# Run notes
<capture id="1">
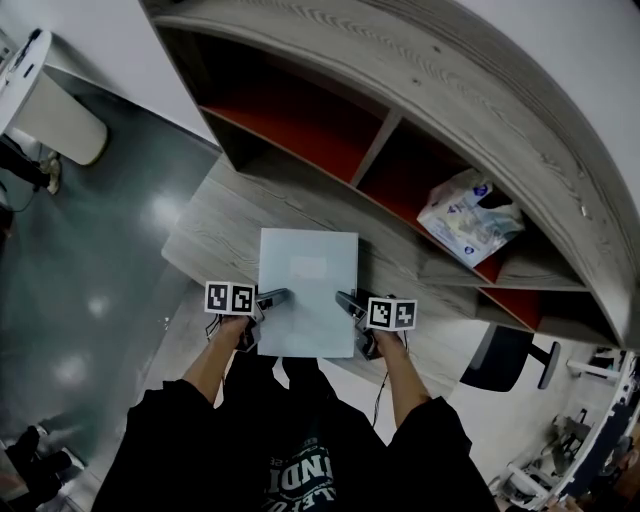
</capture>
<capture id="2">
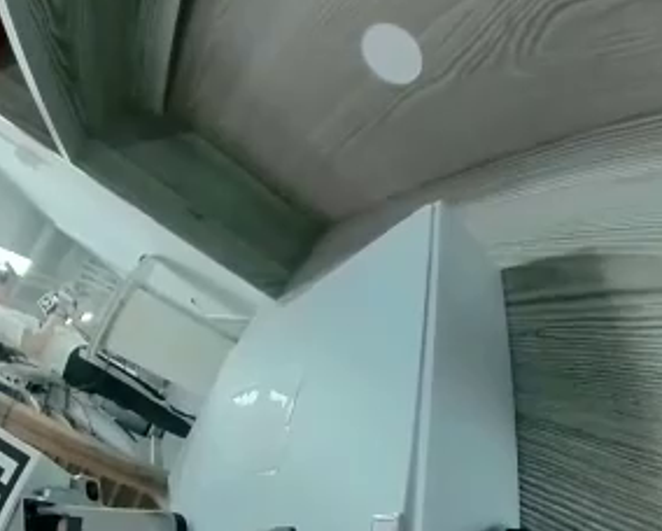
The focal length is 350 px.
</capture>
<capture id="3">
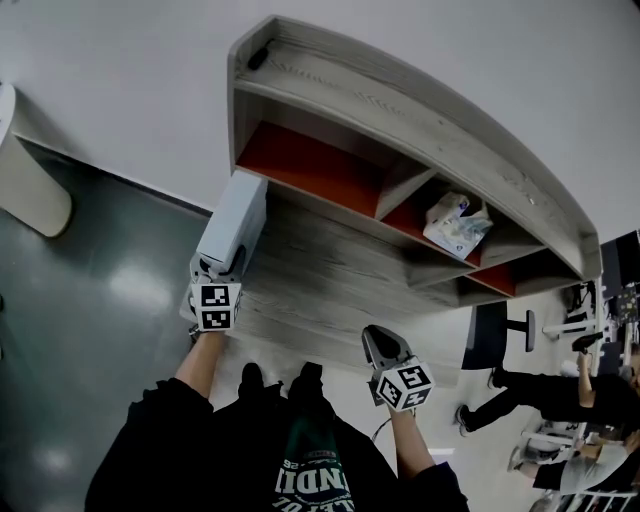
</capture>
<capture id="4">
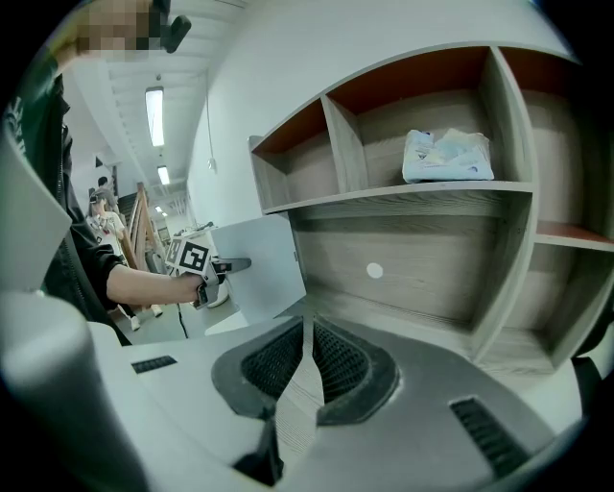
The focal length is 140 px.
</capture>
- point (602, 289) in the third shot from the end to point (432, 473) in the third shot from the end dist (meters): 0.115
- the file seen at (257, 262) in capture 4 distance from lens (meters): 0.409
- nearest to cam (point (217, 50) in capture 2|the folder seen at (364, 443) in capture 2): folder seen at (364, 443) in capture 2
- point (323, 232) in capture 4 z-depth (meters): 0.496
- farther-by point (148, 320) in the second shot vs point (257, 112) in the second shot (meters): 1.034
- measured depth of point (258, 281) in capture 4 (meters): 0.410
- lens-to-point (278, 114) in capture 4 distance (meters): 0.457
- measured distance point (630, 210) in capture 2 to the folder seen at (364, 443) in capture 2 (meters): 0.166
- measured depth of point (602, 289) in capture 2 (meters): 0.127
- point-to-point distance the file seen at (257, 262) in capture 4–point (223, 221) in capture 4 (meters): 1.244
